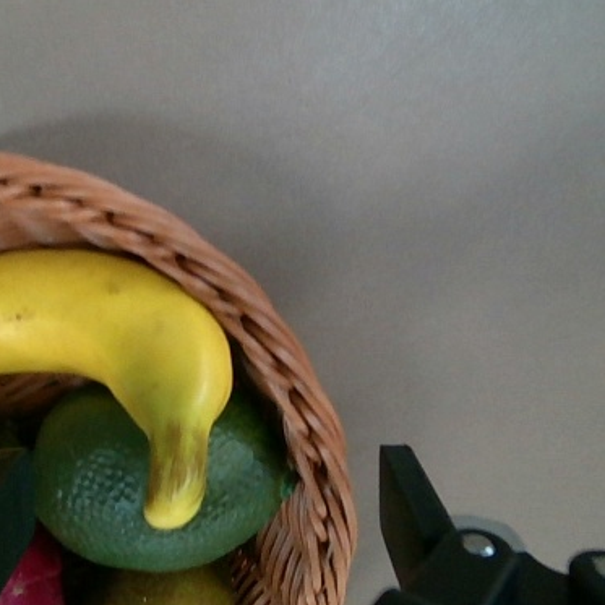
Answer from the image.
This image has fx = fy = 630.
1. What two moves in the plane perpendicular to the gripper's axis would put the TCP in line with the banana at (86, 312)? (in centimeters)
To line the gripper up with the banana at (86, 312) in its own frame, it should move 3.5 centimeters to the left and 3.5 centimeters up.
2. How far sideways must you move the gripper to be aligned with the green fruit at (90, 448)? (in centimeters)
Estimate: 3.6 centimeters to the left.
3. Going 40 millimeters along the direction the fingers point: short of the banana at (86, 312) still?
no
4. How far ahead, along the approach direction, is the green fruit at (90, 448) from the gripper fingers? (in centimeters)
Roughly 2.4 centimeters.
